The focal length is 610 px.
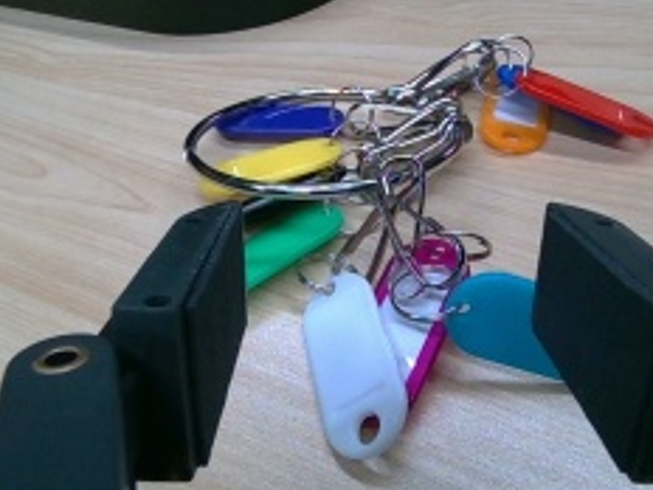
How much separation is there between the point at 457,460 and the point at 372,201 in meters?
0.064

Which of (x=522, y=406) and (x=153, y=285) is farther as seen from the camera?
(x=522, y=406)

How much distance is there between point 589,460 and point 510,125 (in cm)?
11.2

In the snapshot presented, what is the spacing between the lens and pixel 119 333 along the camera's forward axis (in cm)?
7.2

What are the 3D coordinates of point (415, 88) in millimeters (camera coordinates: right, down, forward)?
(31, -54, 210)

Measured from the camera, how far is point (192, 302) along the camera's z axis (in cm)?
7.4

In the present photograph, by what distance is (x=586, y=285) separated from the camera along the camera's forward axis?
8.5cm

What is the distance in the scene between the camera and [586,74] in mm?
221

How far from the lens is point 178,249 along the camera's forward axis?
0.285ft

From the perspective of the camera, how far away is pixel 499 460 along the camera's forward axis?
0.132 metres

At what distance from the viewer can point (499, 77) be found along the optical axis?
0.208 m

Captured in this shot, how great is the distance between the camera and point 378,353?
13.9cm

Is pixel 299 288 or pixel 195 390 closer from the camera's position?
pixel 195 390

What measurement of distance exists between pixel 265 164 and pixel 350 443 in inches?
3.86

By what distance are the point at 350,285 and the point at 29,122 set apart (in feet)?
0.535

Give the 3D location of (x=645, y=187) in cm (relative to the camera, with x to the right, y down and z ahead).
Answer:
(9.6, -1.7, 17.9)

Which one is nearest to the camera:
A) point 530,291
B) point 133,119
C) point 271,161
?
point 530,291

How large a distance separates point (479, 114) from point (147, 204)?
0.115 meters

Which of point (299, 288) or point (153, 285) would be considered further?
point (299, 288)

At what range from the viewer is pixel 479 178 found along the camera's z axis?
0.624 feet

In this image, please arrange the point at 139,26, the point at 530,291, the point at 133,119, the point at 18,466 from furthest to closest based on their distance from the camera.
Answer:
the point at 139,26, the point at 133,119, the point at 530,291, the point at 18,466

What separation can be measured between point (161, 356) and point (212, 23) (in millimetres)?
229

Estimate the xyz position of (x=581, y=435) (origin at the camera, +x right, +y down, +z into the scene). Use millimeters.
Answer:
(56, 41, 133)
